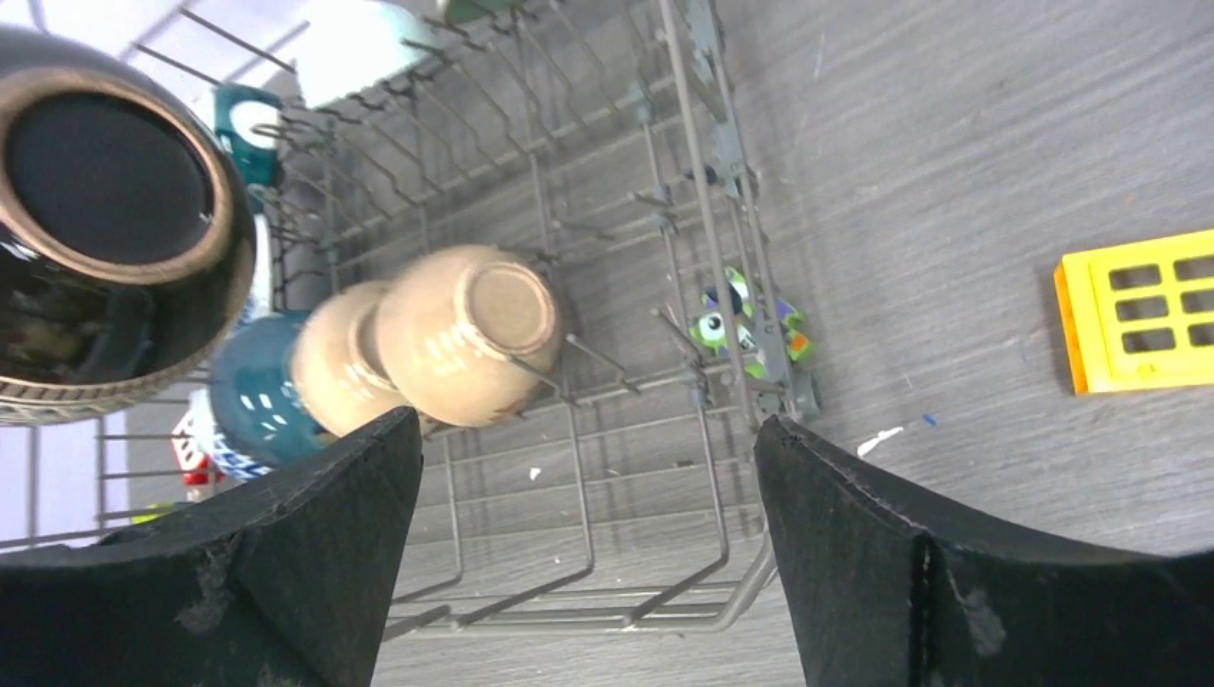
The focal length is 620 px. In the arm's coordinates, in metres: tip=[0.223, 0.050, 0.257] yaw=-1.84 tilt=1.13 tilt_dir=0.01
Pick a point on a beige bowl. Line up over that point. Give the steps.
Beige bowl: at (470, 314)
Where the gripper would land: (806, 446)
Error right in the image ≈ -0.146 m
Error up in the image ≈ 0.071 m
Image right, in the arm's axes = (cos(yaw), sin(yaw)) = (cos(-1.84), sin(-1.84)) = (-0.266, -0.964)
Image up, in the arm's axes = (-sin(yaw), cos(yaw)) = (0.964, -0.266)
Move = error right · image right + error up · image up = -0.146 · (-0.266, -0.964) + 0.071 · (0.964, -0.266) = (0.107, 0.122) m
New position = tip + move = (0.223, 0.050) + (0.107, 0.122) = (0.330, 0.172) m
Length of the move = √(0.107² + 0.122²) = 0.162 m
Already lined up (within 0.02 m)? 0.162 ≥ 0.02, so no
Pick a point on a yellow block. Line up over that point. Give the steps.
Yellow block: at (1135, 286)
Where the gripper would land: (806, 446)
Error right in the image ≈ 0.153 m
Error up in the image ≈ 0.066 m
Image right, in the arm's axes = (cos(yaw), sin(yaw)) = (cos(-1.84), sin(-1.84)) = (-0.266, -0.964)
Image up, in the arm's axes = (-sin(yaw), cos(yaw)) = (0.964, -0.266)
Move = error right · image right + error up · image up = 0.153 · (-0.266, -0.964) + 0.066 · (0.964, -0.266) = (0.023, -0.165) m
New position = tip + move = (0.223, 0.050) + (0.023, -0.165) = (0.246, -0.115) m
Length of the move = √(0.023² + (-0.165)²) = 0.167 m
Already lined up (within 0.02 m)? 0.167 ≥ 0.02, so no
